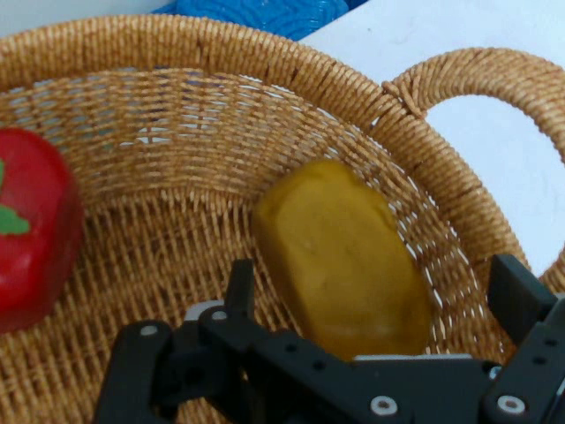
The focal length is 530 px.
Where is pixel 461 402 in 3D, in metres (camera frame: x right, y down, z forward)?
(0.034, 0.037, 0.103)

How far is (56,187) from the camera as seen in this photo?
0.623 feet

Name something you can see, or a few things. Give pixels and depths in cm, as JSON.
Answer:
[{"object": "green stem", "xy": [11, 222], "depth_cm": 17.8}]

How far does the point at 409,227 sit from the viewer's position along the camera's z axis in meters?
0.24

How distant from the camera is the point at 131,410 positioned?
10.0cm

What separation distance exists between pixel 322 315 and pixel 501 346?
0.221ft

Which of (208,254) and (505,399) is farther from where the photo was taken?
(208,254)

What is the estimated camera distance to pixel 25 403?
0.21m

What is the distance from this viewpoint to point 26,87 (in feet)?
0.70

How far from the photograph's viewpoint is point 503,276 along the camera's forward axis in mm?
171

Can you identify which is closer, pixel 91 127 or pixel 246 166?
pixel 91 127

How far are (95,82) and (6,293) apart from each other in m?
0.10

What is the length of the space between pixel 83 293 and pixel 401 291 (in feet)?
0.44

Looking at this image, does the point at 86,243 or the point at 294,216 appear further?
the point at 86,243

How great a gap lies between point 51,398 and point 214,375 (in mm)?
114

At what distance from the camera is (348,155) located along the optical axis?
0.24 meters

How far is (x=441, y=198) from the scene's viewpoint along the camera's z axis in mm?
219

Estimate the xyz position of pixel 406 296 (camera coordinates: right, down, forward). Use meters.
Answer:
(0.047, 0.033, 0.206)
